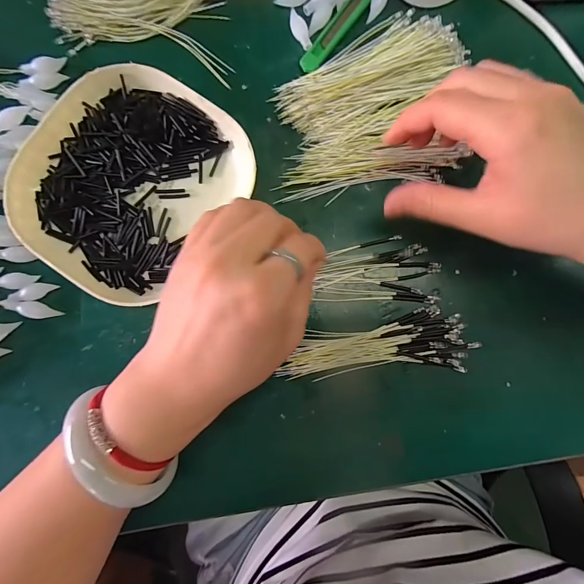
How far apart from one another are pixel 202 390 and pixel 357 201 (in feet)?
0.51

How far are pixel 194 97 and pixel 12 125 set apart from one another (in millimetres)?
127

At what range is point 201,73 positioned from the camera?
0.769 ft

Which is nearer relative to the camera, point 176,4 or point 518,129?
point 518,129

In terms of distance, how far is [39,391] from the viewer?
0.752 ft

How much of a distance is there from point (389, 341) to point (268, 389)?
8.4 cm

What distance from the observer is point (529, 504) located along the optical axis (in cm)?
36.0

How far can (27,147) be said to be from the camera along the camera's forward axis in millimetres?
220

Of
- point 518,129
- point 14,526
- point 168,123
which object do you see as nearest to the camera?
point 518,129

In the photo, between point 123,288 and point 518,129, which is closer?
point 518,129

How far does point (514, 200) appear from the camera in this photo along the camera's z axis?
15.1 cm

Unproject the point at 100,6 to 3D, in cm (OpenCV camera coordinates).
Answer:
(-13.3, -19.9, 23.0)

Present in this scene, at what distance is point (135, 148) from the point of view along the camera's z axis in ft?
0.73

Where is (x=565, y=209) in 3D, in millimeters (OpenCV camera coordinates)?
(122, -37, 144)

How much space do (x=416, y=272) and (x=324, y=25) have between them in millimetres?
187

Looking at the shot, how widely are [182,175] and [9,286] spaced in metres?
0.13

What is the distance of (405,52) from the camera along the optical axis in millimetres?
214

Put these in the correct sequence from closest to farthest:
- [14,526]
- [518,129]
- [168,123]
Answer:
[518,129] → [14,526] → [168,123]

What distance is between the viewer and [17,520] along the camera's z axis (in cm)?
17.5

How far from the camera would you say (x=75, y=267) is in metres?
0.22

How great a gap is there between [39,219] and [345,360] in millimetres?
220

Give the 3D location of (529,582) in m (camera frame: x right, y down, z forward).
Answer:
(0.161, 0.196, 0.231)

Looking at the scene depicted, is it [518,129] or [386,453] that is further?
[386,453]
